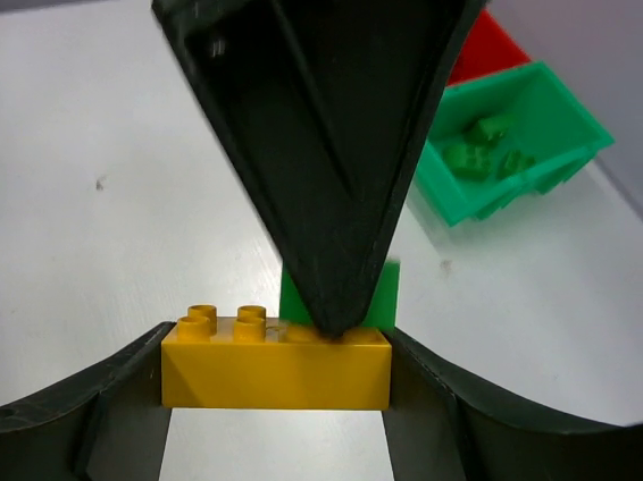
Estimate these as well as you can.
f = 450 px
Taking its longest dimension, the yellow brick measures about 6.3 cm.
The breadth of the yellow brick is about 2.7 cm.
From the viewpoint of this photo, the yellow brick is 12.3 cm away.
